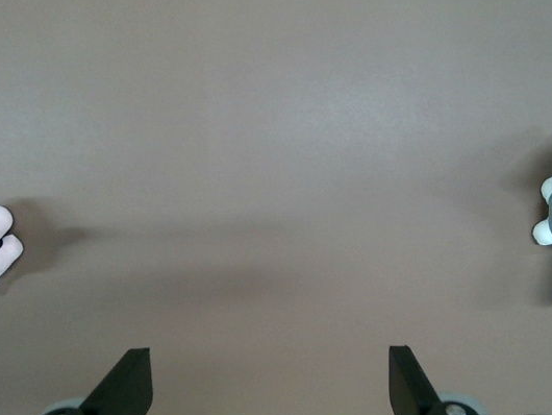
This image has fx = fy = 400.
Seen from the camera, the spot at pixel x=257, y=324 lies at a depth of 67.5 cm.
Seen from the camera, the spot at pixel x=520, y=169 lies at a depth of 61.8 cm.
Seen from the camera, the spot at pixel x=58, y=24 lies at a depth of 63.1 cm.
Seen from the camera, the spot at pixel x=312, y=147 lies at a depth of 63.3 cm.
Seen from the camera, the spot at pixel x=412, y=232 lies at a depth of 64.1 cm.
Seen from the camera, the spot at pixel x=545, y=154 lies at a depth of 61.2 cm.
